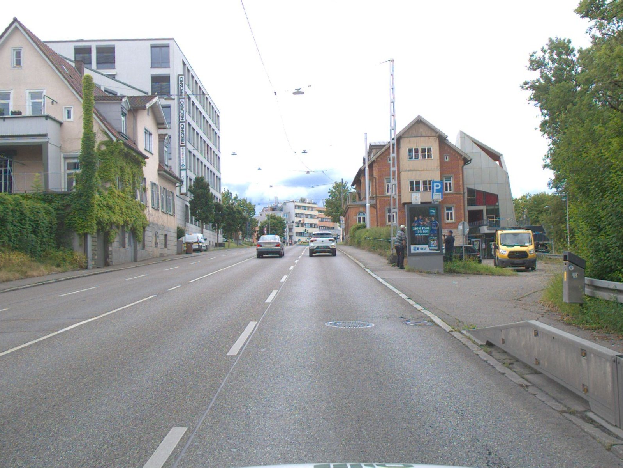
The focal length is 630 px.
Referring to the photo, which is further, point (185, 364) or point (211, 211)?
point (211, 211)

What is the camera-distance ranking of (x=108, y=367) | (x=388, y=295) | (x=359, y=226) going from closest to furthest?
(x=108, y=367), (x=388, y=295), (x=359, y=226)

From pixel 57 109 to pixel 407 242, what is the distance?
22857 mm

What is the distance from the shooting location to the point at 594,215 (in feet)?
36.8

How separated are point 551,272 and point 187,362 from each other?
29.8 feet

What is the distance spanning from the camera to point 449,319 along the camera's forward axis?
36.3 feet

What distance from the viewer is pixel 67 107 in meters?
36.8

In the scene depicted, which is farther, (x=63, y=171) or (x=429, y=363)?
(x=63, y=171)

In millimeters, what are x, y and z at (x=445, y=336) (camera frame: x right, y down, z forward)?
(2021, 1472, 9415)

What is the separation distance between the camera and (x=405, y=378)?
6.66 meters

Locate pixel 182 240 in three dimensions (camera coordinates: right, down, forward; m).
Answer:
(-11.20, 0.57, 55.12)

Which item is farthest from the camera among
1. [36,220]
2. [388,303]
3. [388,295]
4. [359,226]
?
[359,226]

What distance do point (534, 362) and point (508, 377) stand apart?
36 centimetres

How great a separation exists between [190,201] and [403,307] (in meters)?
65.5

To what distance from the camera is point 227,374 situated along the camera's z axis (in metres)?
7.01

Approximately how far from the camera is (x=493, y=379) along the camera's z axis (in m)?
6.73

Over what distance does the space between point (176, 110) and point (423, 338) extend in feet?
227

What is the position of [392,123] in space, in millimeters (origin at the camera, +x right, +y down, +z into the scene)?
(3696, -4820, 28679)

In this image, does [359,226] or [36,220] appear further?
[359,226]

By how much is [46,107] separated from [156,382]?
34130 mm

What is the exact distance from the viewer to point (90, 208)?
31800 mm

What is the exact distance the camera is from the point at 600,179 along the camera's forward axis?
1124 cm

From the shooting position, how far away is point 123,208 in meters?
37.8
